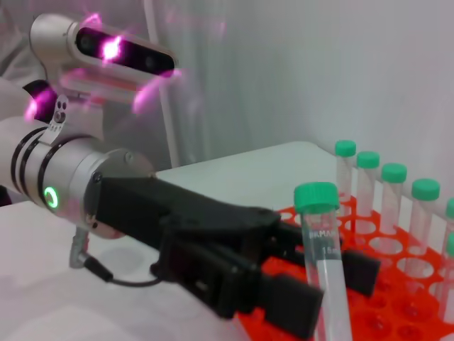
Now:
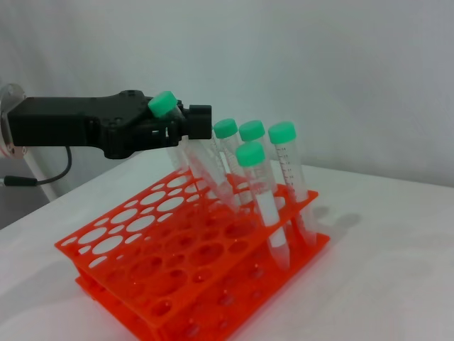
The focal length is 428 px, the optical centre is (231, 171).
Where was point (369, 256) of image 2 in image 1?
out of view
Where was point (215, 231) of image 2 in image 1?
[380, 297]
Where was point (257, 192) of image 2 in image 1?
[453, 285]
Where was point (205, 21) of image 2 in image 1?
[418, 46]
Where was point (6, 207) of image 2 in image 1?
[131, 134]
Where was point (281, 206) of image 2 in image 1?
out of view
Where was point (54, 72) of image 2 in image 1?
[221, 32]
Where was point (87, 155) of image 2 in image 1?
[220, 118]
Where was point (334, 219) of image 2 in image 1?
out of view
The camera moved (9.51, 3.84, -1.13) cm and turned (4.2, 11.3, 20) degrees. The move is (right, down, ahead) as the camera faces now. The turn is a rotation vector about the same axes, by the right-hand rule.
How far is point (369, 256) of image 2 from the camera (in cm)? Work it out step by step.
In image 1: out of view, so can't triangulate
Estimated depth: about 36.6 cm
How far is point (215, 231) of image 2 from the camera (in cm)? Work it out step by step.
In image 1: (380, 297)
Lens distortion: small
Corrected for the turn = (380, 297) rotated by (-4.2, -11.3, -20) degrees = (331, 280)
Disparity in x = 331 - 215 = 116 px
Pixels from centre = 331 - 231 = 100 px
Depth = (focal length * move right - pixels from centre * move ahead) / disparity = (428 * 9.51 - 100 * (-1.13)) / 116 = (4070.28 - (-113)) / 116 = 4183.28 / 116 = 36.1 cm
